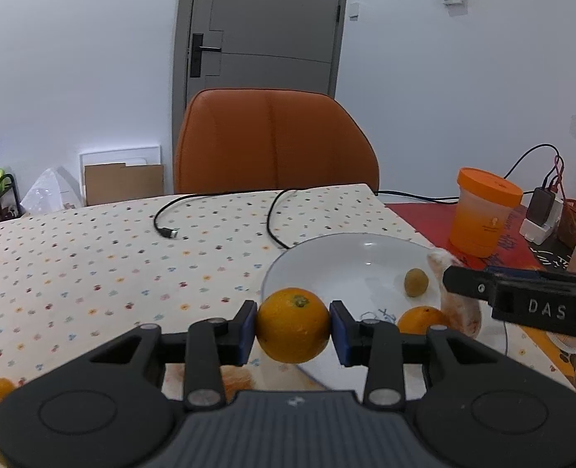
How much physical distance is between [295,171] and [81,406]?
66.1cm

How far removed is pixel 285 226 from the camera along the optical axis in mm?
397

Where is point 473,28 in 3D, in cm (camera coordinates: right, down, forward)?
(58.8, -66.4, 69.0)

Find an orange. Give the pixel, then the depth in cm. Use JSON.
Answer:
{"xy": [292, 325], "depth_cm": 12.9}

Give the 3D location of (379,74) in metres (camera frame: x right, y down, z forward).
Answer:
(0.411, -0.723, 1.221)

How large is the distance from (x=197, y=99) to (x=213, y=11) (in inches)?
43.23

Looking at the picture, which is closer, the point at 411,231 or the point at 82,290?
the point at 82,290

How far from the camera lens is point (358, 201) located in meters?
0.491

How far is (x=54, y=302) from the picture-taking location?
0.228 m

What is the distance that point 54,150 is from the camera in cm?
125.4

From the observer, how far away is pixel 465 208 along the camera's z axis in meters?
0.374

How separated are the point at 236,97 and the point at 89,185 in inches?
47.90

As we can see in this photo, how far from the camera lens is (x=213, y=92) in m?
0.553

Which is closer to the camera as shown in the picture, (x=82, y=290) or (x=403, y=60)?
(x=82, y=290)

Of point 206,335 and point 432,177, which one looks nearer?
point 206,335

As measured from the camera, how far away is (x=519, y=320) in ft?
0.373

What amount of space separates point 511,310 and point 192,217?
0.366m

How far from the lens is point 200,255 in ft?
1.061
